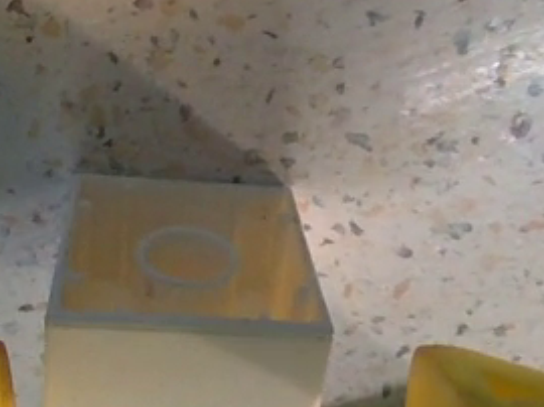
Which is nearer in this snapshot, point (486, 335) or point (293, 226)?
point (293, 226)

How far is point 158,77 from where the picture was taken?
4.12 inches

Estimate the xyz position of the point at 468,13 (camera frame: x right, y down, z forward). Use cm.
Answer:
(2.6, -2.6, 10.6)

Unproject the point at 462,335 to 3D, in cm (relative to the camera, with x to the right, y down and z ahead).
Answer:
(3.0, 2.1, 13.4)

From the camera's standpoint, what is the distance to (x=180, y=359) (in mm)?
88

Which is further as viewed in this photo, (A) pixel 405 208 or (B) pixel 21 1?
(A) pixel 405 208

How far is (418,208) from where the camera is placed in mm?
120

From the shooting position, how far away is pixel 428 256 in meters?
0.12

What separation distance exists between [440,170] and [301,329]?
0.131 feet

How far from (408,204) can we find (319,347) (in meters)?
0.04

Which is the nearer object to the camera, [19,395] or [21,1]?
[21,1]

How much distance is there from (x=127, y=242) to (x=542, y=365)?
7.8 cm

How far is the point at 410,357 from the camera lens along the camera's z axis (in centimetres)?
13.5

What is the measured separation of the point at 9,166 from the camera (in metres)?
0.11

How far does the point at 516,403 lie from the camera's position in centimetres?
7.9

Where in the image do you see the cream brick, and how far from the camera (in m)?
[188, 341], 0.087 m

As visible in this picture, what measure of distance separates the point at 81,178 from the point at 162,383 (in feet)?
0.11

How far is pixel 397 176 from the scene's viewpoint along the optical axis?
117 mm
